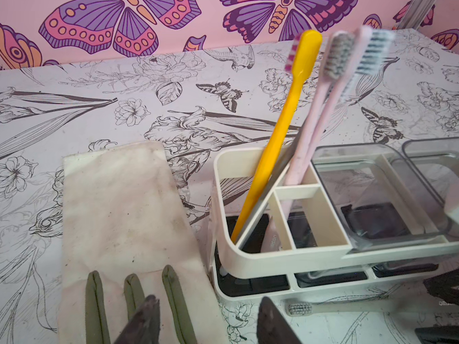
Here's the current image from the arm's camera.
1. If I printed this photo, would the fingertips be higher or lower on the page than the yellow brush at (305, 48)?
lower
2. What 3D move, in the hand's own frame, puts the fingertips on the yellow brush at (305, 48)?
right 52 mm, then up 91 mm, then forward 78 mm
